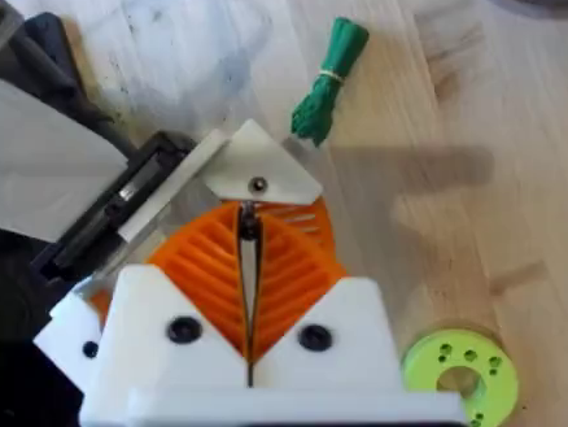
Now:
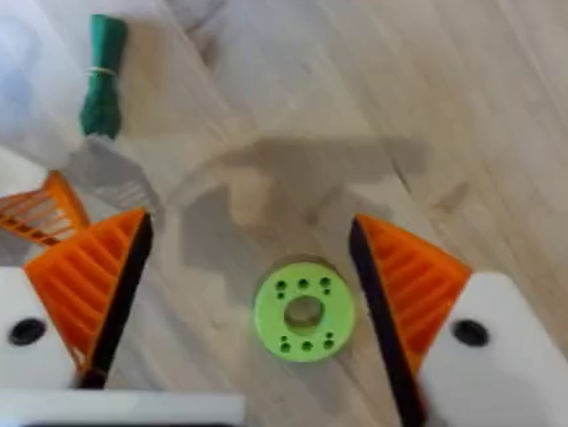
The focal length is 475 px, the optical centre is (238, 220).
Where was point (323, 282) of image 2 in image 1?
[492, 360]
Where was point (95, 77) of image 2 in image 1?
[324, 80]
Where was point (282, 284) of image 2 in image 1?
[446, 348]
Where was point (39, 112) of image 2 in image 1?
[250, 97]
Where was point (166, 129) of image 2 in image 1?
[373, 151]
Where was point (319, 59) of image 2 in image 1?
[565, 125]
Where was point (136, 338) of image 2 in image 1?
hidden
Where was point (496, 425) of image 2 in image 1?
out of view
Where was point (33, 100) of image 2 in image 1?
[247, 84]
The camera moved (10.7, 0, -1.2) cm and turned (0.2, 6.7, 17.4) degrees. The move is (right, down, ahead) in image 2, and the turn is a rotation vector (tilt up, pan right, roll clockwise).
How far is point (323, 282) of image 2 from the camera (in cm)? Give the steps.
Same point in image 1: (492, 360)
Lens distortion: small
Corrected for the turn = (492, 360) rotated by (-0.2, -6.7, -17.4) degrees = (453, 284)
Shift in x = 453 - 323 = 130 px
Pixels from centre = 453 - 238 = 215 px
Depth = (focal length * move right - pixels from centre * move ahead) / shift = (475 * 10.7 - 215 * (-1.2)) / 130 = (5082.5 - (-258)) / 130 = 5340.5 / 130 = 41.1 cm
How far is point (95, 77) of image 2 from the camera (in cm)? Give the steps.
Same point in image 1: (324, 80)
Lens distortion: small
Corrected for the turn = (324, 80) rotated by (-0.2, -6.7, -17.4) degrees = (224, 72)
Shift in x = 224 - 95 = 129 px
Pixels from centre = 224 - 238 = -14 px
Depth = (focal length * move right - pixels from centre * move ahead) / shift = (475 * 10.7 - (-14) * (-1.2)) / 129 = (5082.5 - 16.8) / 129 = 5065.7 / 129 = 39.3 cm
